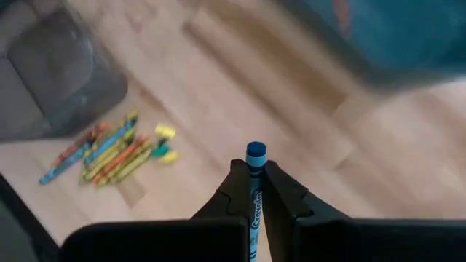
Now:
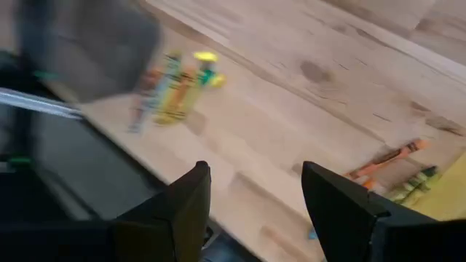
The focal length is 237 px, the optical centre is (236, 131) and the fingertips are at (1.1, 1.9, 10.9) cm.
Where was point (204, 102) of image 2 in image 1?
[147, 174]
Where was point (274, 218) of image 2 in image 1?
out of view
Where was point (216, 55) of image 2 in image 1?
[175, 133]
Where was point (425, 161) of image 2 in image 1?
out of view
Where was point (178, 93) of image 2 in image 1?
[121, 156]
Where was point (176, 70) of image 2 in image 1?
[128, 133]
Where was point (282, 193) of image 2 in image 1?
out of view
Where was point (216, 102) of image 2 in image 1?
[161, 177]
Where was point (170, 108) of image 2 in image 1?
[105, 169]
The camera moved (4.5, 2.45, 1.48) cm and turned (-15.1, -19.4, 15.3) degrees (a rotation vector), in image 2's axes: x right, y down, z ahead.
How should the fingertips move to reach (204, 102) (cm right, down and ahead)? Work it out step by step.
Match in image 1: (147, 174)
Lens distortion: small
Corrected for the turn = (147, 174) rotated by (15.1, 19.4, -15.3) degrees = (237, 120)
Parallax in x = 237 - 204 = 33 px
Pixels from centre = 237 - 236 = 1 px
Depth = (focal length * move right - pixels from centre * move ahead) / parallax = (237 * 4.5 - 1 * 1.48) / 33 = (1066.5 - 1.48) / 33 = 1065.02 / 33 = 32.3 cm
Right of the camera = (x - centre x) * depth / focal length = (204 - 236) * 32.3 / 237 = -4.4 cm
Down from the camera = (y - centre y) * depth / focal length = (102 - 131) * 32.3 / 237 = -4.0 cm
From the fingertips = (right, down, depth) - fingertips = (-4.4, -4.0, 32.3) - (1.1, 1.9, 10.9) = (-5.5, -5.9, 21.4) cm
Between the fingers? no
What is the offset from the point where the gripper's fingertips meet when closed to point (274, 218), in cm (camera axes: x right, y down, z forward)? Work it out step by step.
Match in image 1: out of view, so can't triangulate
Estimated depth ≈ 31.4 cm
Right of the camera = (x - centre x) * depth / focal length = (274 - 236) * 31.4 / 237 = 5.0 cm
Down from the camera = (y - centre y) * depth / focal length = (218 - 131) * 31.4 / 237 = 11.5 cm
From the fingertips = (right, down, depth) - fingertips = (5.0, 11.5, 31.4) - (1.1, 1.9, 10.9) = (3.9, 9.6, 20.5) cm
Between the fingers? no
